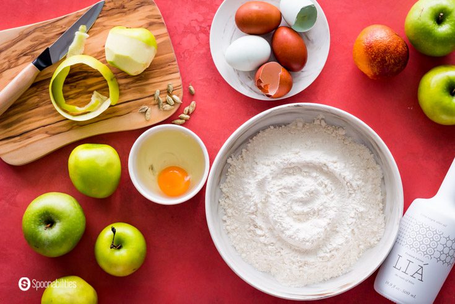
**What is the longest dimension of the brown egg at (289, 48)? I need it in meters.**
0.057 m

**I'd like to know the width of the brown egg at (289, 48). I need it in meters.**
0.039 m

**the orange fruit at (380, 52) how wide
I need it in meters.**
0.068 m

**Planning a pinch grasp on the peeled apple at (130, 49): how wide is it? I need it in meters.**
0.062 m

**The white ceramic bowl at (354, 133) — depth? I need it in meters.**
0.798 m

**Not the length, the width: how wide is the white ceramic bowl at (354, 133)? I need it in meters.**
0.235 m

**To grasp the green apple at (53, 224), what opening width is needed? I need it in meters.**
0.078 m

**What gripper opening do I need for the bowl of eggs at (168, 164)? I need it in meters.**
0.099 m

